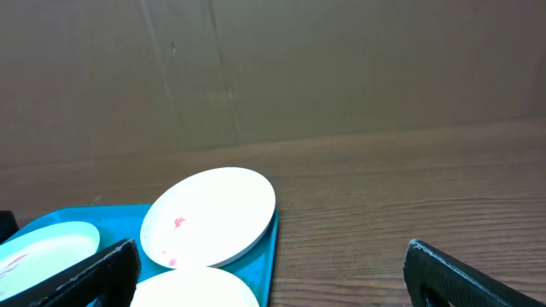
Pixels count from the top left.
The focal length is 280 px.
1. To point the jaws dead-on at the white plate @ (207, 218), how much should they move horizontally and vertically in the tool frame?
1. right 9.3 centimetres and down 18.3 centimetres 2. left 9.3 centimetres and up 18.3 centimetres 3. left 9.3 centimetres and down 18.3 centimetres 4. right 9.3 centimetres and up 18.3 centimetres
3.
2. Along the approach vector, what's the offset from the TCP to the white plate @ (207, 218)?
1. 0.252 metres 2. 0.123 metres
1.
